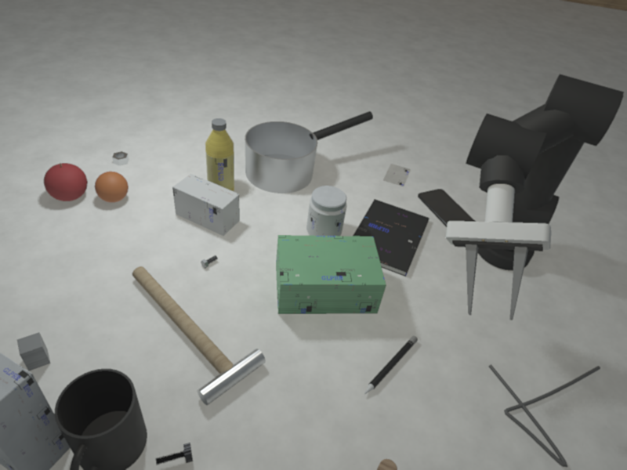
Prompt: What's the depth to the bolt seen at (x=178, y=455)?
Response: roughly 62.6 centimeters

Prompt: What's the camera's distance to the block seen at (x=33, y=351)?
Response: roughly 68.7 centimeters

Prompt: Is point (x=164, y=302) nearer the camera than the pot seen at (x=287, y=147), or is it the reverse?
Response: point (x=164, y=302)

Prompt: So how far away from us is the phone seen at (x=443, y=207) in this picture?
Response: roughly 111.0 centimeters

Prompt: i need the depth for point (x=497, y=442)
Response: roughly 70.2 centimeters

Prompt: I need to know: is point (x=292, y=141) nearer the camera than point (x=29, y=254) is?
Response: no

